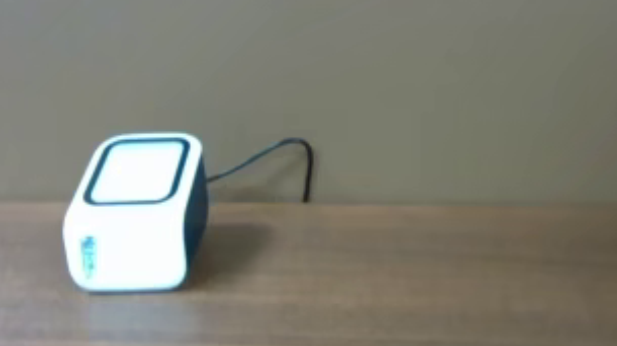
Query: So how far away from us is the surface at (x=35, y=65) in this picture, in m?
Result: 0.66 m
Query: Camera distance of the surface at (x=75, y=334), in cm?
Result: 47 cm
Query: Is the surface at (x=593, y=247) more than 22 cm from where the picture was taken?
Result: yes
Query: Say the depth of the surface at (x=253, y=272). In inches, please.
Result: 21 in
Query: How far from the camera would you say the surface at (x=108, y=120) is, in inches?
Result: 26 in
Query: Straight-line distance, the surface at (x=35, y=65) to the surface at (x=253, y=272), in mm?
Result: 304 mm
